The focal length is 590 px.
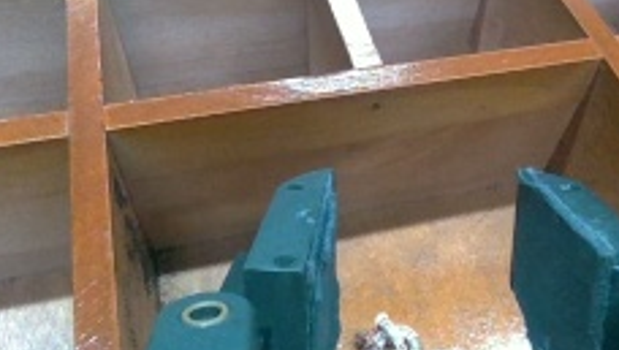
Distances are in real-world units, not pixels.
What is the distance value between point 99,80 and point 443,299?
0.331ft

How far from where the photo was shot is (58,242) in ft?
0.497

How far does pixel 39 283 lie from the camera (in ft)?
0.518

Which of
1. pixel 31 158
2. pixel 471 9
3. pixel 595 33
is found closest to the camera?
pixel 31 158

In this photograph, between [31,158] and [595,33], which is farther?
[595,33]

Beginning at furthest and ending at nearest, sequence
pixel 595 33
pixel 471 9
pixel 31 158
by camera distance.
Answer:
pixel 471 9 > pixel 595 33 > pixel 31 158

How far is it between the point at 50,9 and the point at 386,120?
0.327ft

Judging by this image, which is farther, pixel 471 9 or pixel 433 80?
pixel 471 9

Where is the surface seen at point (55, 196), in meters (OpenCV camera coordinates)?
(-0.057, 0.005, 0.138)

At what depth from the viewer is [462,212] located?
17.2cm

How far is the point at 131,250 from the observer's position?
0.422 feet

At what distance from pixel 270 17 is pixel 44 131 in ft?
0.280

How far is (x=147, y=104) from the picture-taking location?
131 millimetres

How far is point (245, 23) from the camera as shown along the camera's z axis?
189mm

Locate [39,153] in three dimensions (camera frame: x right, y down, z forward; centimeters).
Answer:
(-5.5, -0.4, 12.7)

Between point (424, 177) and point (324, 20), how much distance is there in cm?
5.2

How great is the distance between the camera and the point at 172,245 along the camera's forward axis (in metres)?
0.163

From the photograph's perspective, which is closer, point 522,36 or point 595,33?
point 595,33

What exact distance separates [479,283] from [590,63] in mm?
65

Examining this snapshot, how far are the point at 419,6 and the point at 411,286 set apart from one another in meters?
0.095

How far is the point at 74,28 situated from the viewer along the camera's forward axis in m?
0.146

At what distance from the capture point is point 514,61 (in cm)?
14.2

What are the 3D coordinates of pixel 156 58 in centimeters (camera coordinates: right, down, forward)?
(-4.7, -3.6, 19.2)
